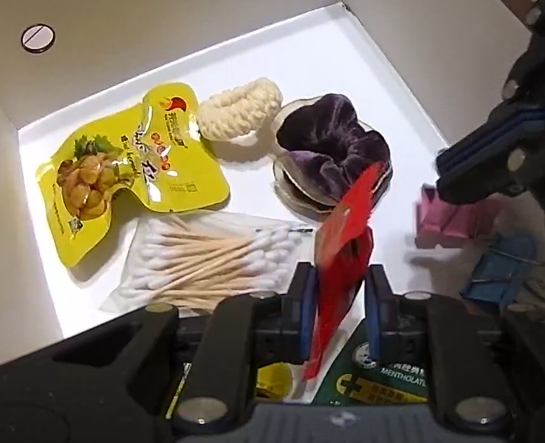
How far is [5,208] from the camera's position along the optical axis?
0.217 meters

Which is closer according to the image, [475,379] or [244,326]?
[475,379]

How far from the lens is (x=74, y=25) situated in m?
0.227

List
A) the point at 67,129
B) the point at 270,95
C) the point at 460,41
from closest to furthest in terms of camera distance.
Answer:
the point at 460,41 → the point at 270,95 → the point at 67,129

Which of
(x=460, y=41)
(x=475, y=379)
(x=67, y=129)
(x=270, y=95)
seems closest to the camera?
(x=475, y=379)

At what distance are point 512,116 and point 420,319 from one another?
7.6 cm

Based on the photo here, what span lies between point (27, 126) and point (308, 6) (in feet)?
0.659

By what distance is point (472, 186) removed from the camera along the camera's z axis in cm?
15.7

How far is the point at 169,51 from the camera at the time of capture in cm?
27.7

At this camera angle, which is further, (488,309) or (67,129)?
(67,129)

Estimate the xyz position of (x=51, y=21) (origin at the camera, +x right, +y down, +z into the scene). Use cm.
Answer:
(-12.1, -10.0, 21.7)

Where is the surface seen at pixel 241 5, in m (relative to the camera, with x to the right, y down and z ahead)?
(-0.022, -0.130, 0.268)

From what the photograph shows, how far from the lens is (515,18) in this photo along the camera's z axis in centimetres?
16.0

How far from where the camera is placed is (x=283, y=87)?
0.907 feet

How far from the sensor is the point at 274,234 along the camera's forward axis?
0.230 meters

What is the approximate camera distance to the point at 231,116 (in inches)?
9.58

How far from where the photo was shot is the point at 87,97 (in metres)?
0.277

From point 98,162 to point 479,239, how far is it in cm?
20.6

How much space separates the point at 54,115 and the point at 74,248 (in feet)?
0.332

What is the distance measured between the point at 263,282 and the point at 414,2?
16.3cm

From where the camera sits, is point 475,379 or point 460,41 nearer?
point 475,379

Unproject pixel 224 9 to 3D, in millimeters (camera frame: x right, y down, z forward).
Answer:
(-32, -126, 266)

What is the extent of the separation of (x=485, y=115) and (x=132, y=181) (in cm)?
18.0
